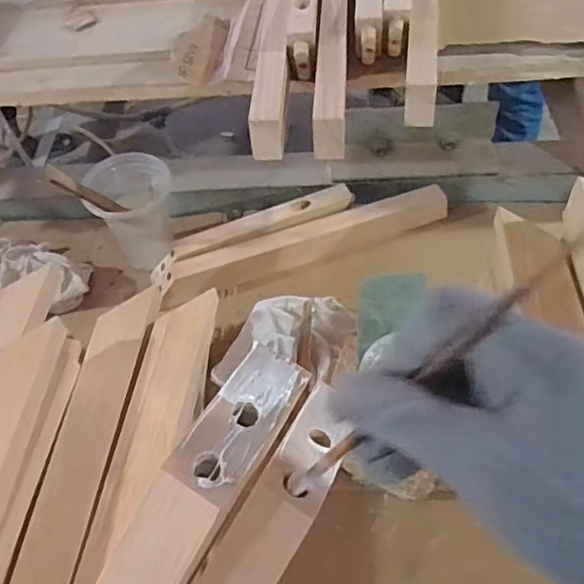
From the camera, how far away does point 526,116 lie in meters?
1.524

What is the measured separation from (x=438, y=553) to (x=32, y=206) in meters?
0.797

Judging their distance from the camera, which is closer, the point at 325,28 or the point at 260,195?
the point at 325,28

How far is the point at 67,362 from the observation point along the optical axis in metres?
0.580

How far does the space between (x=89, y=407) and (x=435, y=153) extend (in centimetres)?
61.4

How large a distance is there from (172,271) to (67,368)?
0.816ft

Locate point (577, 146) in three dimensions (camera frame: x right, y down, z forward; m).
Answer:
(0.451, -0.230, 0.915)

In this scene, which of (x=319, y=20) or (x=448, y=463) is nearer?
(x=448, y=463)

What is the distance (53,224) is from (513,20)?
2.373 ft

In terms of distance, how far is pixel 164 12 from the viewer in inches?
32.97

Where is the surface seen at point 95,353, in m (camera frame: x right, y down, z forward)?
(-0.207, 0.064, 0.608)

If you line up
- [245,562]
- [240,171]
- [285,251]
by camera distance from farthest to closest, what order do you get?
[240,171] > [285,251] > [245,562]

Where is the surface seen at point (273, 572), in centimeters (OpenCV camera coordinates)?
(-0.8, 11.9, 25.2)

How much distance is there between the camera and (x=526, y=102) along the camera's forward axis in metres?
1.515

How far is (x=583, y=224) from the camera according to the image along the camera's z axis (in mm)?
579

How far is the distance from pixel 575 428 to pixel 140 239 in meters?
0.695

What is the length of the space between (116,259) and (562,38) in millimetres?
674

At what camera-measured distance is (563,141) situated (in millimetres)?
934

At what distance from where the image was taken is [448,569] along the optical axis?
22.54 inches

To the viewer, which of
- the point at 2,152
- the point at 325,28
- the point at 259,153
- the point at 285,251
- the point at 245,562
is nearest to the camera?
the point at 245,562

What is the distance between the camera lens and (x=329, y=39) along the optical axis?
61.9cm

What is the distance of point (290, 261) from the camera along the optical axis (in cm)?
81.1

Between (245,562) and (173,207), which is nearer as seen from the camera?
(245,562)
